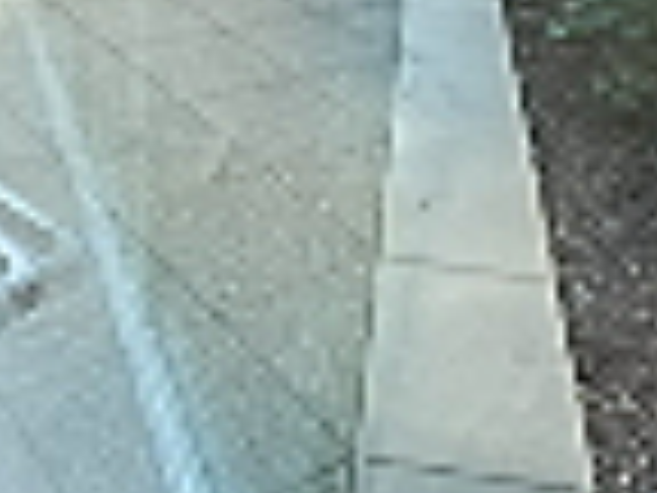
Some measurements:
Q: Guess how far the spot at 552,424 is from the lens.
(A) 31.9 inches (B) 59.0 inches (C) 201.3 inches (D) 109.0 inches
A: B
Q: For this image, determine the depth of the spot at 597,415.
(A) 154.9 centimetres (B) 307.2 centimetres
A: A
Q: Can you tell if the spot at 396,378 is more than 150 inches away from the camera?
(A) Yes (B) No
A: B
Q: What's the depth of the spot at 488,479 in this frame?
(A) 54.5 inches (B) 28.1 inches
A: A
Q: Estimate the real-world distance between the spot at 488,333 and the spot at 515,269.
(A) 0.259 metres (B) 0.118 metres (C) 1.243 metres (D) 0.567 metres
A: A
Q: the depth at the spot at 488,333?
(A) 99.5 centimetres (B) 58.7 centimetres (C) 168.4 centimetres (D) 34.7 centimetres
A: C
